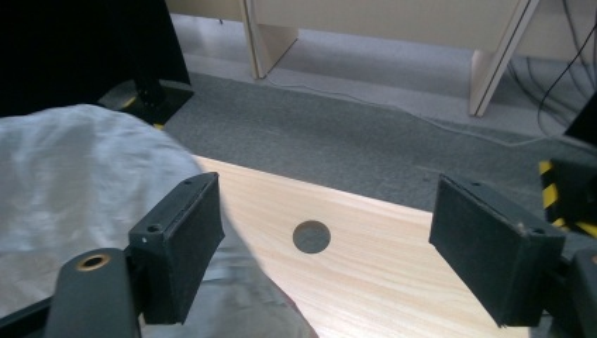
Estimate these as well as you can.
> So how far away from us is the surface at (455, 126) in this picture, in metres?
Approx. 1.438 metres
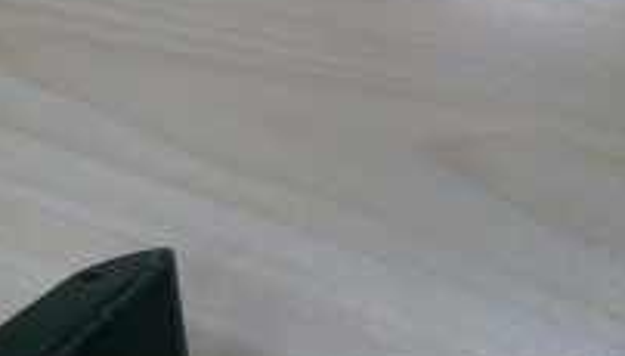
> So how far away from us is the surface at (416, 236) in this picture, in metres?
Approx. 0.111 metres
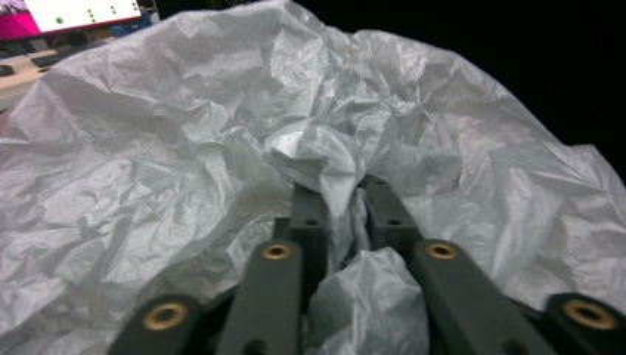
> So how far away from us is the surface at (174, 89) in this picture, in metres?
Approx. 0.194 metres
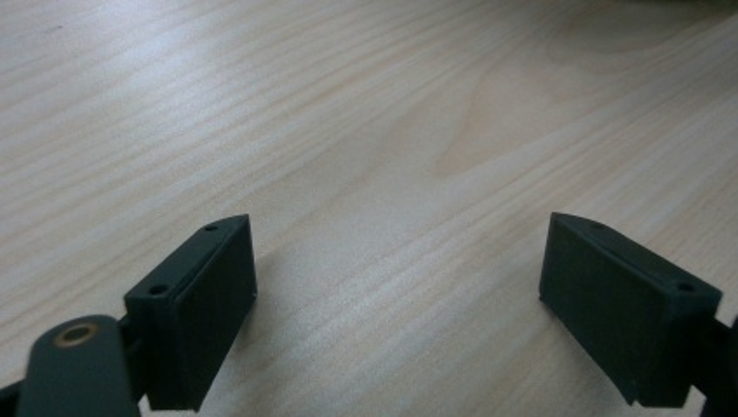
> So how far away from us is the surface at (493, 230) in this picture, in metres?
Approx. 0.118 metres
